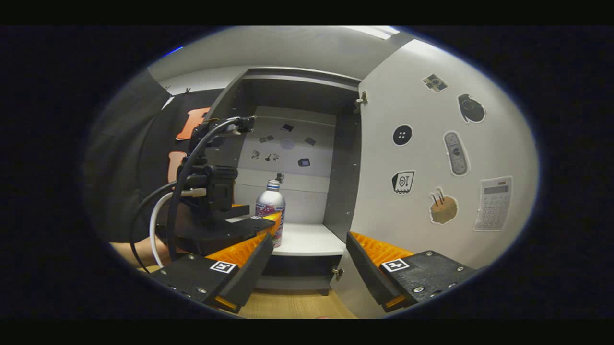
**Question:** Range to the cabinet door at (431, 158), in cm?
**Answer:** 13.9 cm.

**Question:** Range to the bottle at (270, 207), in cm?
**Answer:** 32.4 cm.

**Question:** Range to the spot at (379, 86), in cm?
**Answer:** 26.3 cm.

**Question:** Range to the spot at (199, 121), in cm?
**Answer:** 74.3 cm.

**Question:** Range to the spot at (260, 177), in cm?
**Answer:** 59.8 cm.

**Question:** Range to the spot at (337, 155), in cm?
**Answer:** 58.1 cm.

